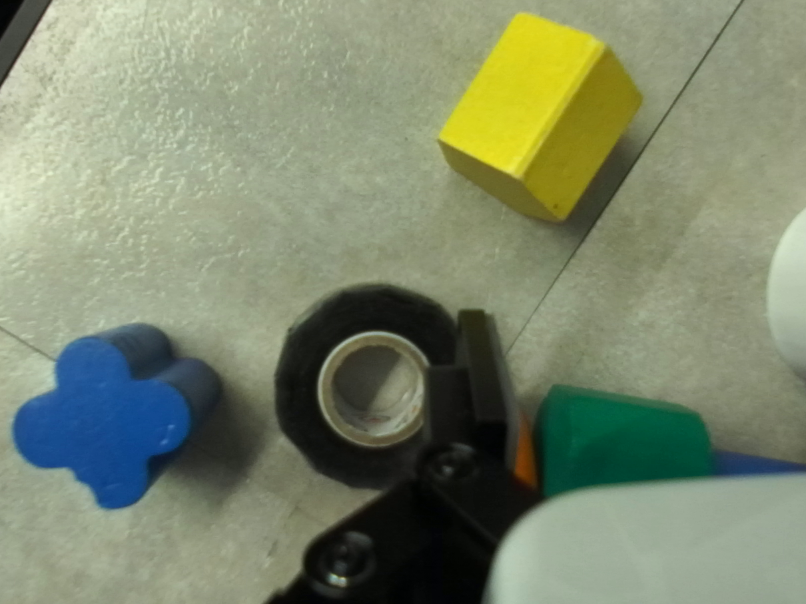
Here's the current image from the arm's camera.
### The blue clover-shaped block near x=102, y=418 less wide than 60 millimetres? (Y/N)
Y

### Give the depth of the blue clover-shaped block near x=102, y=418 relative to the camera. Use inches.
7.0 inches

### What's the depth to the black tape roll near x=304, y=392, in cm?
19.0 centimetres

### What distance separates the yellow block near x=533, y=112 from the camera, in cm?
18.0 centimetres

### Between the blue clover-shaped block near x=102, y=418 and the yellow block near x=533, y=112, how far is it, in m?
0.132 metres

